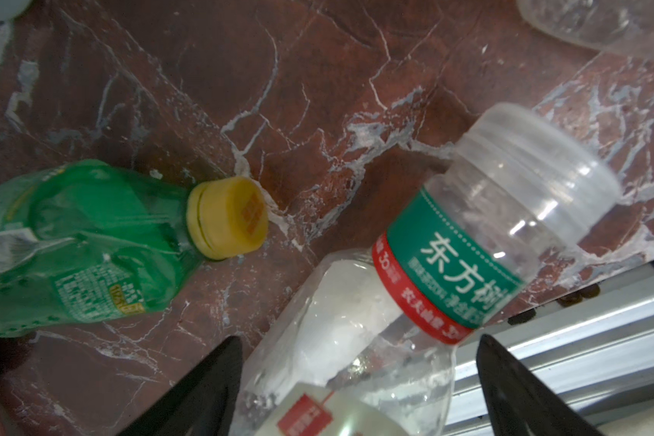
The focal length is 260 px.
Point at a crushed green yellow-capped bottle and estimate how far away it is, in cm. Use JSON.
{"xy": [102, 237], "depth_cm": 9.1}
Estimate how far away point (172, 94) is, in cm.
11.1
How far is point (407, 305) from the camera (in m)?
0.073
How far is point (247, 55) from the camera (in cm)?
10.2
